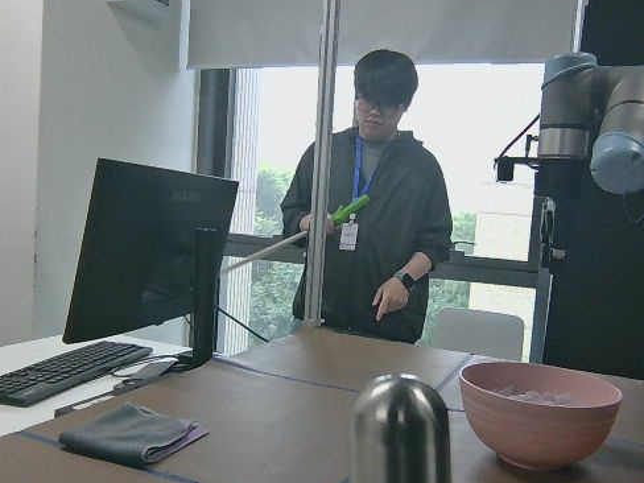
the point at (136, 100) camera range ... 2.79 m
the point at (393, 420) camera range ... 0.13 m
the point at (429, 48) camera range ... 2.63 m
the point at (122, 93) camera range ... 2.71 m
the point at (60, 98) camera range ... 2.39 m
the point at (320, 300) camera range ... 1.48 m
